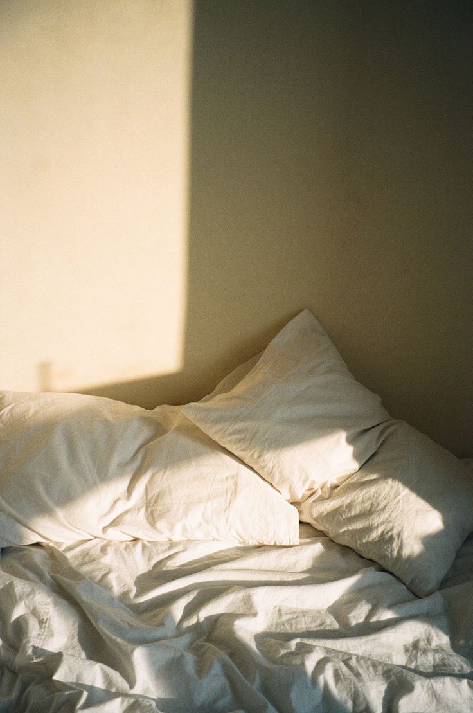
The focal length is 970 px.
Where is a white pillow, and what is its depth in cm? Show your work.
Location: (296, 414)
Endpoints: (188, 404), (376, 434)
Span in pixels = √((376 − 188)² + (434 − 404)²) = 190 px
Real span ≈ 50.0 cm
Depth = focal length × real span ÷ span in pixels = 970 × 50.0 ÷ 190 = 255.3 cm
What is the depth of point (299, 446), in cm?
249.9
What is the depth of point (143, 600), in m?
2.25
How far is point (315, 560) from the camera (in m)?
2.42
